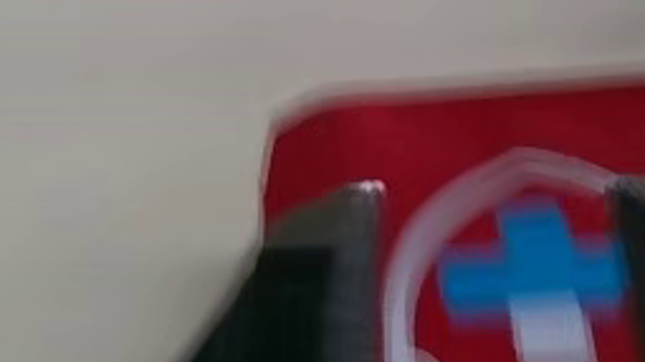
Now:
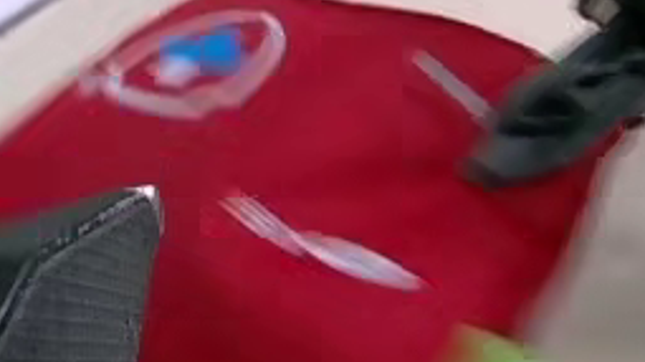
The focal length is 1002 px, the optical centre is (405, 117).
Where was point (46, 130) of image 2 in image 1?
moved
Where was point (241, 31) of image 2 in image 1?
moved
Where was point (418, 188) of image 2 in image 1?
moved
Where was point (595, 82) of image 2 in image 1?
moved
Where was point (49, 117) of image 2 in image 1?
moved
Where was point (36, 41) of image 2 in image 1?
out of view
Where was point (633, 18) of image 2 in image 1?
moved
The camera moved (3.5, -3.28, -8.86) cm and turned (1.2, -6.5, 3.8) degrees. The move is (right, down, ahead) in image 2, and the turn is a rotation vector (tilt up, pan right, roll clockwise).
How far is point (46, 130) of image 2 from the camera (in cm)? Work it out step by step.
Same point in image 1: it moved, so can't triangulate
Estimated depth ≈ 29.9 cm
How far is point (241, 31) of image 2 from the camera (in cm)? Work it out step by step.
Same point in image 1: it moved, so can't triangulate
Estimated depth ≈ 32.3 cm
